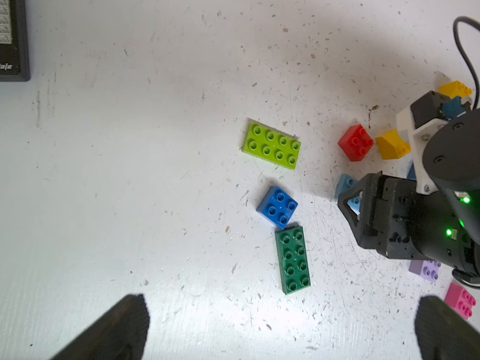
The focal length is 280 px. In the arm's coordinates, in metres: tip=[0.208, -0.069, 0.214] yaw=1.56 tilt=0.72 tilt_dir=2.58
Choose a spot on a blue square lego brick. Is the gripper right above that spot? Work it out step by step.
Blue square lego brick: pixel (276, 207)
Spot straight below the gripper: (195, 232)
Error right in the image ≈ 0.079 m
Error up in the image ≈ 0.022 m
Image right, in the arm's axes = (cos(yaw), sin(yaw)) = (cos(1.56), sin(1.56)) = (0.011, 1.000)
Image up, in the arm's axes = (-sin(yaw), cos(yaw)) = (-1.000, 0.011)
Move = error right × image right + error up × image up = 0.079 × (0.011, 1.000) + 0.022 × (-1.000, 0.011) = (-0.021, 0.079) m
Target = tip + move = (0.208, -0.069) + (-0.021, 0.079) = (0.187, 0.010) m
Distance to move = √((-0.021)² + 0.079²) = 0.082 m
Lined up (within 0.02 m)? 0.082 ≥ 0.02, so no
